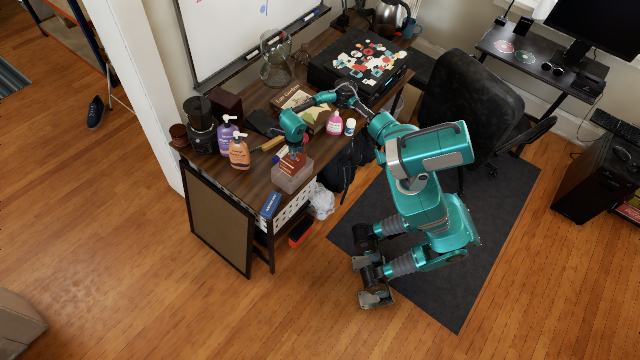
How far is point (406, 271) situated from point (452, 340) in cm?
68.6

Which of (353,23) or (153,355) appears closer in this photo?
(153,355)

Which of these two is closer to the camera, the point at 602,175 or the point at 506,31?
the point at 602,175

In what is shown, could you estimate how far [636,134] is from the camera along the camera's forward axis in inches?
85.29

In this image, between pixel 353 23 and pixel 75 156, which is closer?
pixel 353 23

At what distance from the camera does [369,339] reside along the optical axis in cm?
189.1

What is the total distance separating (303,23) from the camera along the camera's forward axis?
2040mm

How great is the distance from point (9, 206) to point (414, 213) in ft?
7.62

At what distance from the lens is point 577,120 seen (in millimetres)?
2703

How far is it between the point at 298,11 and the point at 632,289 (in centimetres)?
255.4

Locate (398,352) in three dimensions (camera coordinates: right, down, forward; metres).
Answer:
(0.404, 0.887, 1.869)

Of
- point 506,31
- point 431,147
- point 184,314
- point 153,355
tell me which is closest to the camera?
point 431,147

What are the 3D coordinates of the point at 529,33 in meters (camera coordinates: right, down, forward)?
(1.336, -0.934, 2.317)

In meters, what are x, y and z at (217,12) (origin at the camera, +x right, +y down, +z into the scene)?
(-0.435, -0.710, 1.541)

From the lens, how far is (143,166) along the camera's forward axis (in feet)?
7.70

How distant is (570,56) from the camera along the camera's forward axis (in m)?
2.17

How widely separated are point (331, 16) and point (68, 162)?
75.75 inches

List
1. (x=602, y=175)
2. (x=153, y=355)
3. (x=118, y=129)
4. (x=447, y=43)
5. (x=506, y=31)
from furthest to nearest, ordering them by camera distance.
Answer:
(x=447, y=43)
(x=118, y=129)
(x=506, y=31)
(x=602, y=175)
(x=153, y=355)

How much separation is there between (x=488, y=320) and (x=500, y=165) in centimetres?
113.4

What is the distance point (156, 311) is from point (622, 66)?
10.332 ft

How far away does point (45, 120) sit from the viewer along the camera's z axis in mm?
2477

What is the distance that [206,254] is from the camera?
2.06 m

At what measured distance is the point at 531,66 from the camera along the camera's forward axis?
83.83 inches
